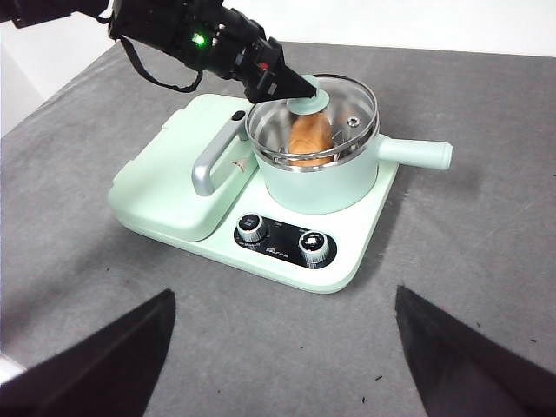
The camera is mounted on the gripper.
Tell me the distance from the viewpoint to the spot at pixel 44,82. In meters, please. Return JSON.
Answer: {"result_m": 1.387}
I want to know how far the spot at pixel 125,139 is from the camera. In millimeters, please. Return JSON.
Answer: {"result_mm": 761}
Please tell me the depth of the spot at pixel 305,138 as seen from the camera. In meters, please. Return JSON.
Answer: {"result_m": 0.463}
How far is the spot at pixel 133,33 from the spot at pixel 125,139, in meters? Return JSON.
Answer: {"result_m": 0.456}
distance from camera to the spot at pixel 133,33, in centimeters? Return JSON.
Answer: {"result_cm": 34.2}
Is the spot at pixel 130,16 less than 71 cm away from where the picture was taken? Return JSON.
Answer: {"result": true}
